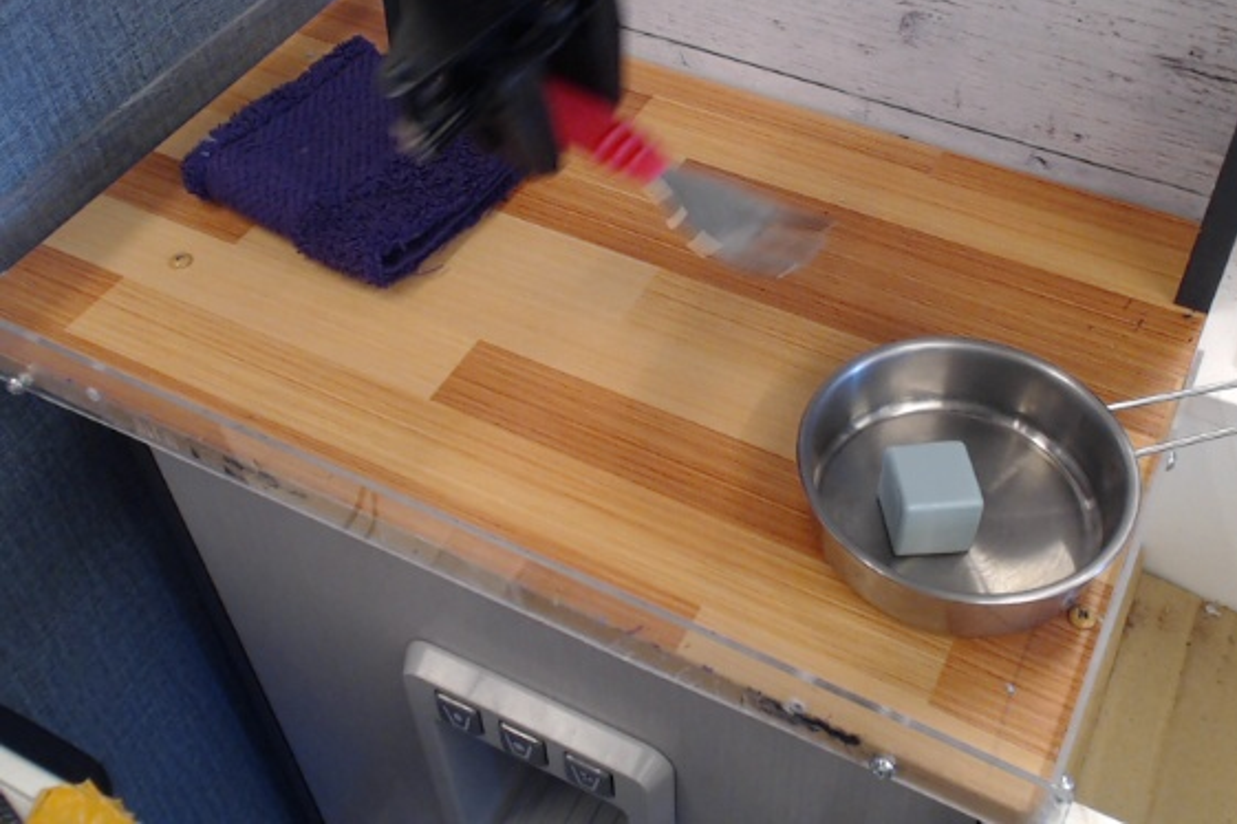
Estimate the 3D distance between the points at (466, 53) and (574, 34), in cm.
4.9
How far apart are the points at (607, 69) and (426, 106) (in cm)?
6.4
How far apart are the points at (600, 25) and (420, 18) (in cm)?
5.6
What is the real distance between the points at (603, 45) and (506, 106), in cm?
4.2
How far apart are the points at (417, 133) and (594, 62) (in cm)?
6.9
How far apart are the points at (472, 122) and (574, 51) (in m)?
0.037
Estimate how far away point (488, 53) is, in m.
0.360
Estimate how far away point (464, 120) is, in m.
0.365
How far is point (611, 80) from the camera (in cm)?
40.6
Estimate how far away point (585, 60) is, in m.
0.401
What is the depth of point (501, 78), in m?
0.357
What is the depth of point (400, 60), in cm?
34.3
